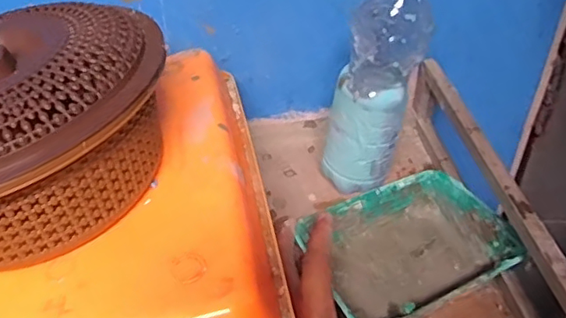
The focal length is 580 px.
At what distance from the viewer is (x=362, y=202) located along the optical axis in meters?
0.510

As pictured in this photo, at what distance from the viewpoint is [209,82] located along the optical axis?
1.654 ft

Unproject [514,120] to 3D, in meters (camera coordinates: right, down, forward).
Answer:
(0.266, -0.045, 0.711)

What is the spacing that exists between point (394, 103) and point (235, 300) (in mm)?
254

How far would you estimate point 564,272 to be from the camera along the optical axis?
0.423 m

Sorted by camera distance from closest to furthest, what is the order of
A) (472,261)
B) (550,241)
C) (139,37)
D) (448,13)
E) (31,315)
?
1. (31,315)
2. (139,37)
3. (550,241)
4. (472,261)
5. (448,13)

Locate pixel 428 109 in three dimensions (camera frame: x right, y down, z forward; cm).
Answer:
(15.5, -5.3, 65.0)

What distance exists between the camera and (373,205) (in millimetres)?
518

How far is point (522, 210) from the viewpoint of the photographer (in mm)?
465

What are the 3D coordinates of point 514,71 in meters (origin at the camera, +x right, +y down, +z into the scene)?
(0.251, -0.096, 0.671)

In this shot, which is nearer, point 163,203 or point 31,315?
point 31,315

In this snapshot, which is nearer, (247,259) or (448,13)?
(247,259)

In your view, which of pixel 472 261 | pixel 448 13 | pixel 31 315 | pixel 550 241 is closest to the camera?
pixel 31 315

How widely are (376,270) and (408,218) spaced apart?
70mm

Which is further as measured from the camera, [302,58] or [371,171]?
[302,58]

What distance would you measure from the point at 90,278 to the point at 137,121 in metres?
0.102

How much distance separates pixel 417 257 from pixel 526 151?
1.077ft

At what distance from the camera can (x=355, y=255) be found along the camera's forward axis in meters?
0.512

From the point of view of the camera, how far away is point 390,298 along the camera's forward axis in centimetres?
48.5

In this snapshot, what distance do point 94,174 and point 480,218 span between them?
0.334 meters

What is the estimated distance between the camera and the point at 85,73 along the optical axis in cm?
33.1

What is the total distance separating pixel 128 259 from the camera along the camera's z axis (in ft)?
1.146

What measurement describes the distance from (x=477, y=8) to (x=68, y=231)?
0.458 meters
